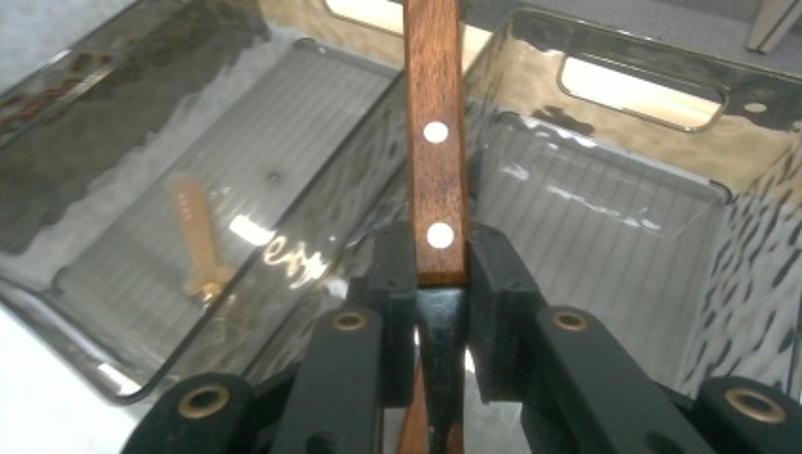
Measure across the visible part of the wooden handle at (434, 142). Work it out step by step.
True span ≈ 1.2 cm
Edges: (410, 143), (463, 141)
Apparent span = √((463 − 410)² + (143 − 141)²) = 53 px
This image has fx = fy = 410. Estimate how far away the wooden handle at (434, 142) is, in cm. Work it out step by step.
Distance = focal length × true span / apparent span = 410 × 1.2 / 53 = 9.3 cm
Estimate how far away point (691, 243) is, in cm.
23.3
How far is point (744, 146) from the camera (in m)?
0.223
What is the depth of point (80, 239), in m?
0.260
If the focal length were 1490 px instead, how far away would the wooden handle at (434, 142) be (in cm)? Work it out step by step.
Distance = focal length × true span / apparent span = 1490 × 1.2 / 53 = 33.7 cm
